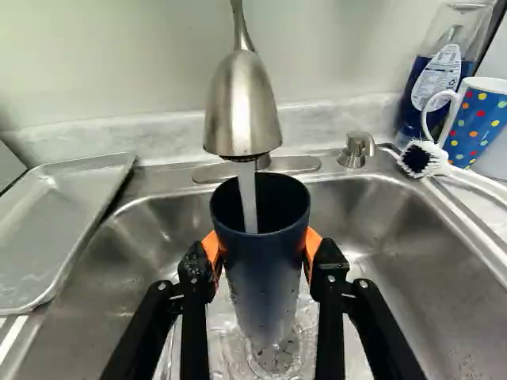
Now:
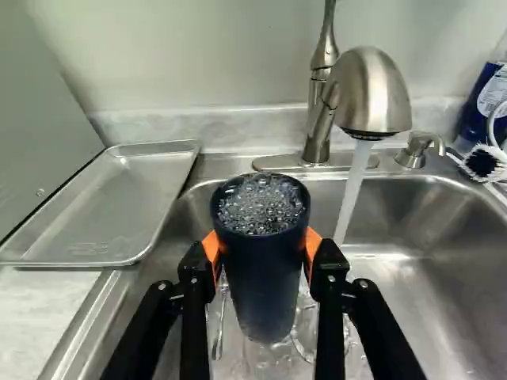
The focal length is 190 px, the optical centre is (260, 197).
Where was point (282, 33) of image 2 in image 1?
[205, 34]
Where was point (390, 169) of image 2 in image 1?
[335, 169]
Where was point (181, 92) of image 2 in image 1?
[106, 101]
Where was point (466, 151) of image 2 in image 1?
[404, 146]
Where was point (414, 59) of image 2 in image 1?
[347, 57]
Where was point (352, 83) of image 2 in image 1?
[218, 95]
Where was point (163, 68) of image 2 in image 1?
[80, 77]
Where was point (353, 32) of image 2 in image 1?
[281, 31]
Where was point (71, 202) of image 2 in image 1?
out of view
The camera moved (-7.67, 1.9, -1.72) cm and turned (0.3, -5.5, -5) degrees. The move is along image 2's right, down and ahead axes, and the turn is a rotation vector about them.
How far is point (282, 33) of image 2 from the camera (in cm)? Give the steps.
Match in image 1: (205, 34)
Lens distortion: small
With the camera's turn undone = (205, 34) rotated by (-0.3, 5.5, 5) degrees = (238, 36)
Shift in x = 238 - 282 = -44 px
Pixels from centre = 238 - 260 = -22 px
Depth = (focal length * move right - pixels from centre * move ahead) / shift = (190 * (-7.67) - (-22) * (-1.72)) / (-44) = (-1457.3 - 37.84) / (-44) = -1495.14 / (-44) = 34.0 cm
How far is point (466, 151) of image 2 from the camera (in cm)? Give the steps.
Match in image 1: (404, 146)
Lens distortion: too large to triangulate
Estimated depth ~ 38.5 cm
